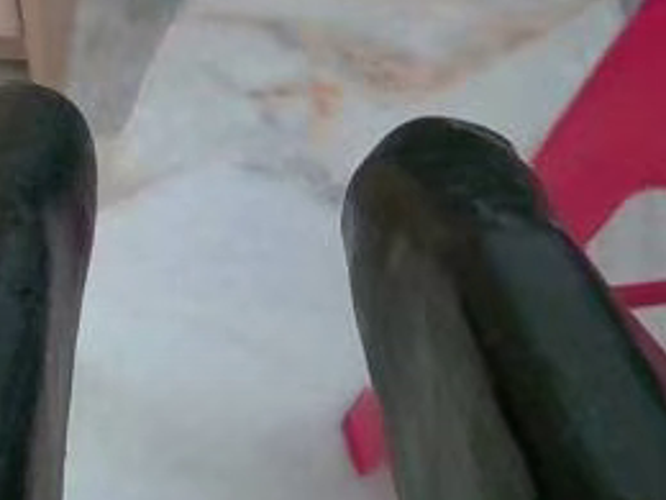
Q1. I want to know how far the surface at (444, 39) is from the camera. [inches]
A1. 37.5

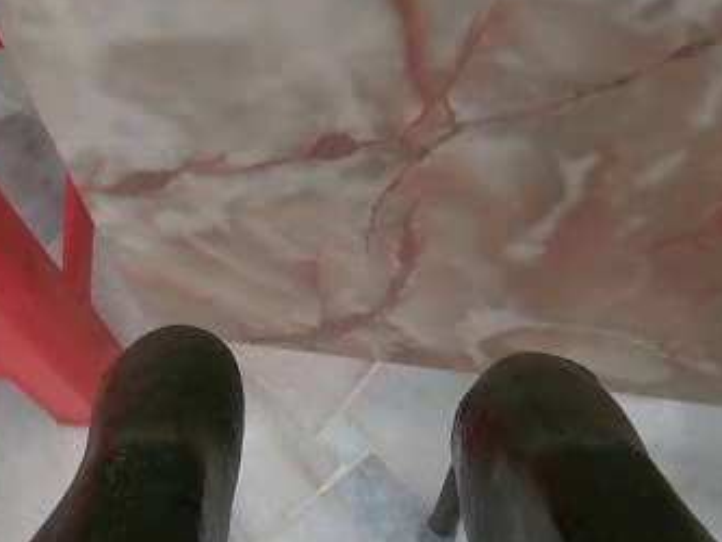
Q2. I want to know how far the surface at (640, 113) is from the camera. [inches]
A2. 11.9

